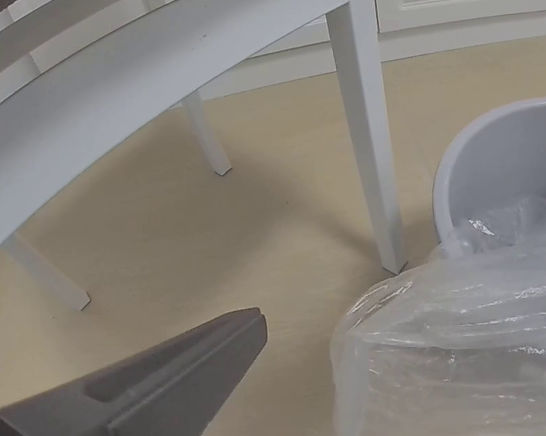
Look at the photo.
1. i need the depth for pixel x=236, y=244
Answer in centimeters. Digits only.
56.5
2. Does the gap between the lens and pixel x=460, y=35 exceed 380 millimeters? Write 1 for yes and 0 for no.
1
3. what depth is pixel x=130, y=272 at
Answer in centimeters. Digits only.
60.4
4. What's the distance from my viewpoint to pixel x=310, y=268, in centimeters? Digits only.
49.3
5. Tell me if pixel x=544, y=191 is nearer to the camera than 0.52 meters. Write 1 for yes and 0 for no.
1
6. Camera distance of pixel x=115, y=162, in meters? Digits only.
0.817
